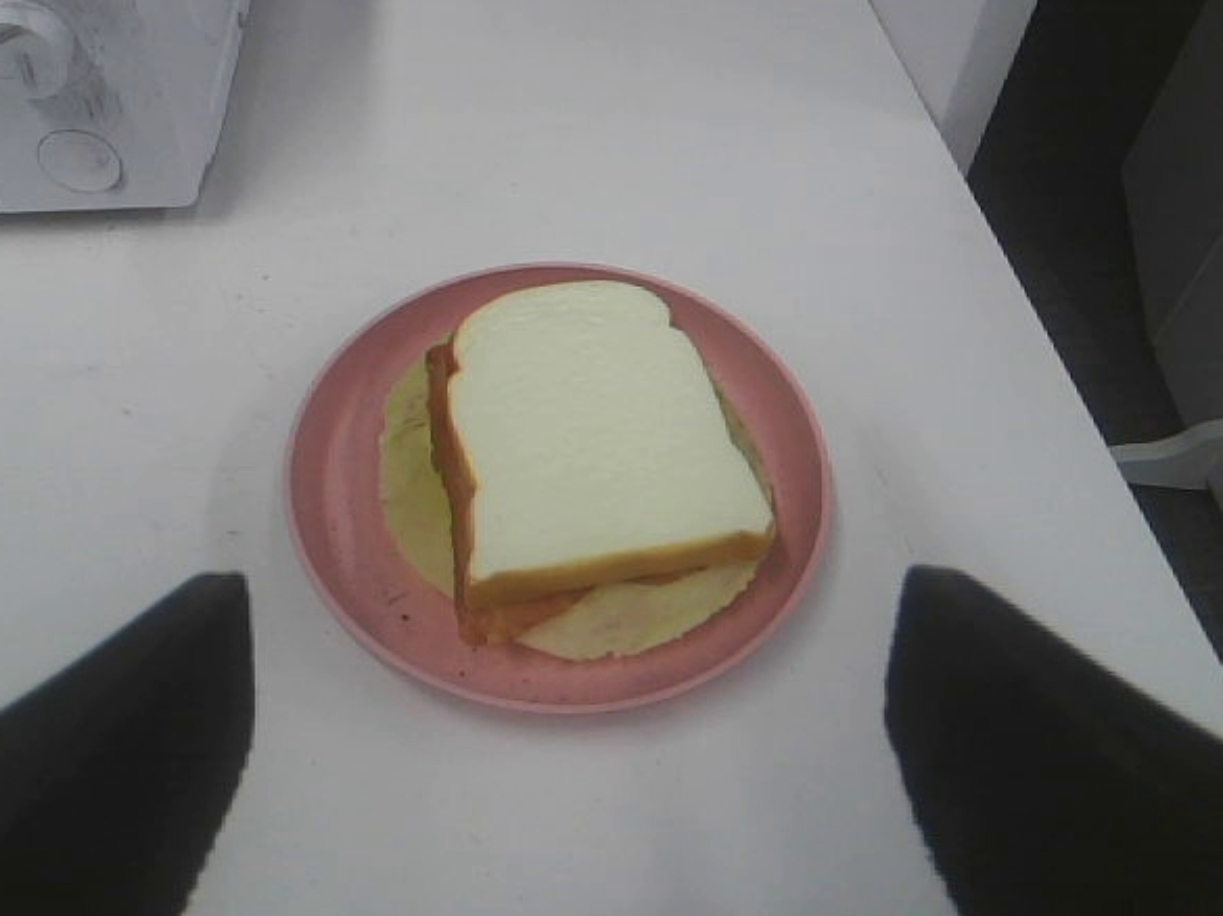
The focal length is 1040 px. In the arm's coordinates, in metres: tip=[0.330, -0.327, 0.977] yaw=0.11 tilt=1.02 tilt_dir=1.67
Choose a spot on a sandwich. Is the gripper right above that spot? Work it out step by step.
Sandwich: at (586, 448)
Going straight down, the gripper lands: below the image
Error right in the image ≈ 0.014 m
Error up in the image ≈ 0.157 m
Image right, in the arm's axes = (cos(yaw), sin(yaw)) = (cos(0.11), sin(0.11)) = (0.994, 0.110)
Image up, in the arm's axes = (-sin(yaw), cos(yaw)) = (-0.110, 0.994)
Move = error right · image right + error up · image up = 0.014 · (0.994, 0.110) + 0.157 · (-0.110, 0.994) = (-0.003, 0.158) m
New position = tip + move = (0.330, -0.327) + (-0.003, 0.158) = (0.327, -0.169) m
Length of the move = √((-0.003)² + 0.158²) = 0.158 m
Lined up (within 0.02 m)? 0.158 ≥ 0.02, so no
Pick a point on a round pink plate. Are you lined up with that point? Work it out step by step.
Round pink plate: at (341, 519)
Going straight down, the gripper lands: below the image
Error right in the image ≈ -0.076 m
Error up in the image ≈ 0.150 m
Image right, in the arm's axes = (cos(yaw), sin(yaw)) = (cos(0.11), sin(0.11)) = (0.994, 0.110)
Image up, in the arm's axes = (-sin(yaw), cos(yaw)) = (-0.110, 0.994)
Move = error right · image right + error up · image up = -0.076 · (0.994, 0.110) + 0.150 · (-0.110, 0.994) = (-0.092, 0.141) m
New position = tip + move = (0.330, -0.327) + (-0.092, 0.141) = (0.238, -0.186) m
Length of the move = √((-0.092)² + 0.141²) = 0.168 m
Lined up (within 0.02 m)? 0.168 ≥ 0.02, so no
